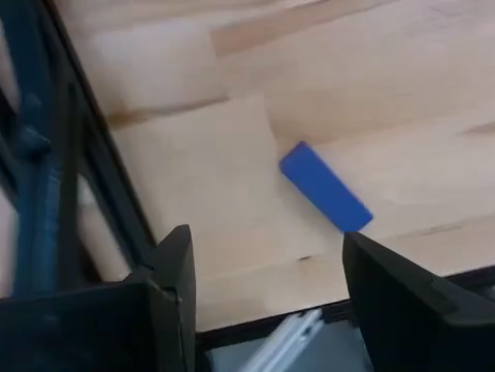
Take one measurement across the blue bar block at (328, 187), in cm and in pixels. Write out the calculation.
Physical size: about 2.4 cm
Edges: (313, 203), (338, 178)
Size in the image = sqrt((338 - 313)^2 + (203 - 178)^2) = 35 px
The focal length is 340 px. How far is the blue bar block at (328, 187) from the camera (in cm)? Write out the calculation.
Depth = focal length * physical size / size in the image = 340 * 2.4 / 35 = 23.3 cm
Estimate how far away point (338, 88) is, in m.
0.219
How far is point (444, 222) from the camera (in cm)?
26.3
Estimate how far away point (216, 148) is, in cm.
23.3
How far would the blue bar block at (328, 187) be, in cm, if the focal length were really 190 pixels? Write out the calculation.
Depth = focal length * physical size / size in the image = 190 * 2.4 / 35 = 13.0 cm
